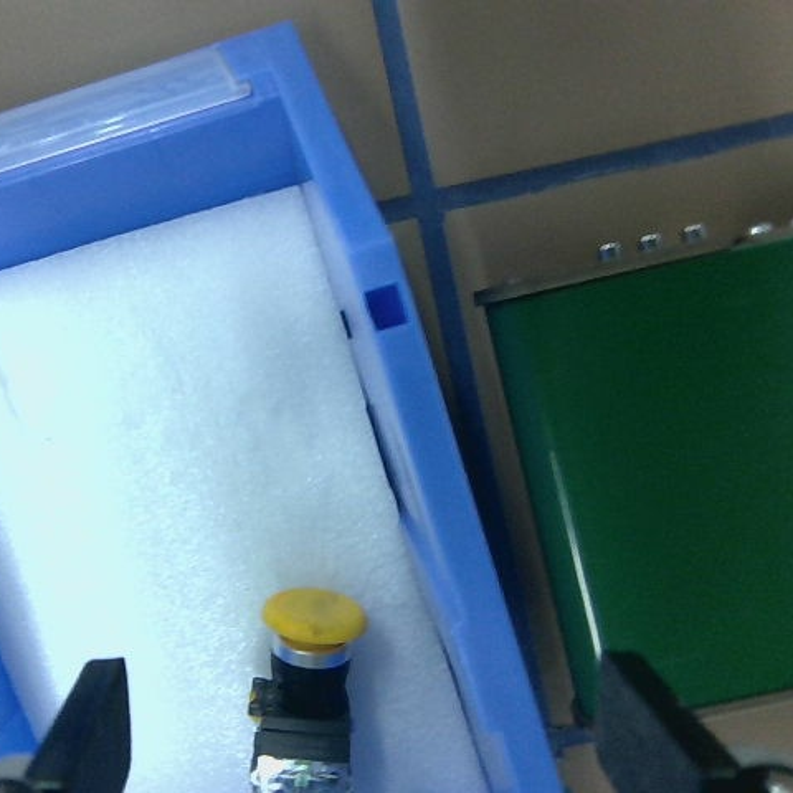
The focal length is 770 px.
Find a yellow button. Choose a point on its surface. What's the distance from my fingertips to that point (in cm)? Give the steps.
Where the fingertips would meet: pixel (356, 674), depth ≈ 16.0 cm
Yellow button: pixel (316, 618), depth ≈ 27.2 cm
Ahead = object depth - fingertip depth = 27.2 - 16.0 = 11.2 cm
Right of the fingertips ≈ -0.6 cm
Down from the fingertips ≈ 2.0 cm
Total distance = sqrt(ahead^2 + right^2 + down^2) = sqrt(11.2^2 + (-0.6)^2 + 2.0^2) = 11.4 cm
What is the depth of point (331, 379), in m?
0.29
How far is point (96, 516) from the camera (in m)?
0.30
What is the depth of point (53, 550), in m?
0.30
